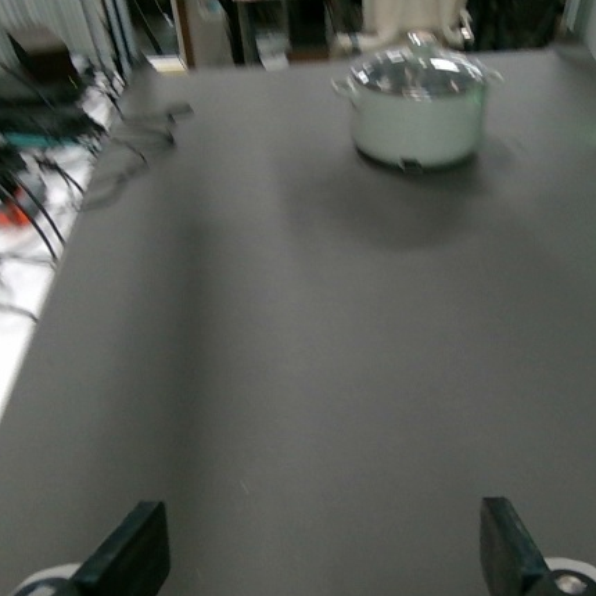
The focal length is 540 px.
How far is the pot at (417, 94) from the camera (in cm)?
93.2
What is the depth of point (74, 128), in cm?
102.6
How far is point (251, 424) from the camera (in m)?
0.548
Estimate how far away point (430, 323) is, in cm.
65.7
